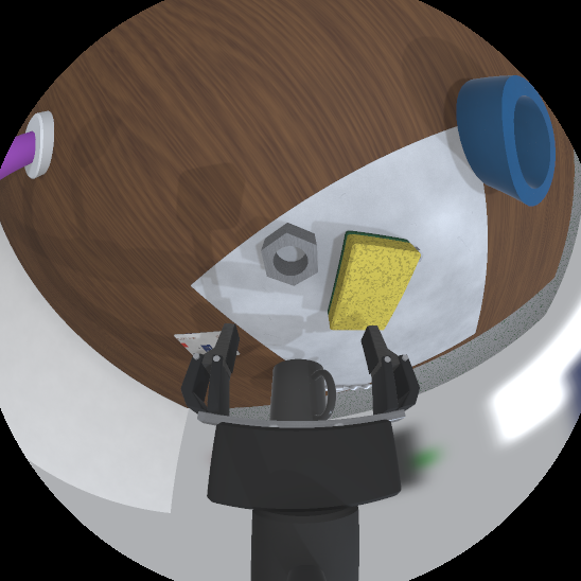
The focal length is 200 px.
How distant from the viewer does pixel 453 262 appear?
0.152 metres

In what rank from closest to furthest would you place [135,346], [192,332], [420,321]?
1. [420,321]
2. [192,332]
3. [135,346]

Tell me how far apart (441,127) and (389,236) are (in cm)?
10.5

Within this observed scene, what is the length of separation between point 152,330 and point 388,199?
0.328 meters

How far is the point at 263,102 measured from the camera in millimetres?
82

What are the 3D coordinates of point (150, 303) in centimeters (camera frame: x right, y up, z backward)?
(-17.5, -1.7, -20.1)

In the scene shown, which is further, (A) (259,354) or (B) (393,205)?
(A) (259,354)

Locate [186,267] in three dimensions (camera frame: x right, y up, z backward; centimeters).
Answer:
(-9.9, 2.1, -16.7)

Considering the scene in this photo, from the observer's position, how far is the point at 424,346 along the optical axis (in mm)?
248

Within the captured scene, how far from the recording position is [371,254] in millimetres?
126

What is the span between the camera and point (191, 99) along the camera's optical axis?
2.94 inches

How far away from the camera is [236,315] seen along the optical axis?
8.09 inches

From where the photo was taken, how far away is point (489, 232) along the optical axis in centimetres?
12.4

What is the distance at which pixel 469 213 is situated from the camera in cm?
11.7

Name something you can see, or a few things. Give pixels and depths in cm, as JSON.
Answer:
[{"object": "mug", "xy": [301, 391], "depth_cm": 22.3}, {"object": "sponge", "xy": [370, 280], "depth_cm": 14.0}, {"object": "card", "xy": [199, 341], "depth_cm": 24.4}, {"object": "nut", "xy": [288, 267], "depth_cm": 15.4}]

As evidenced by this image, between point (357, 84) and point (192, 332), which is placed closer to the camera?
point (357, 84)

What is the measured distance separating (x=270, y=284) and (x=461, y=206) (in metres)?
0.193

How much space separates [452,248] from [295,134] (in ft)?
0.564
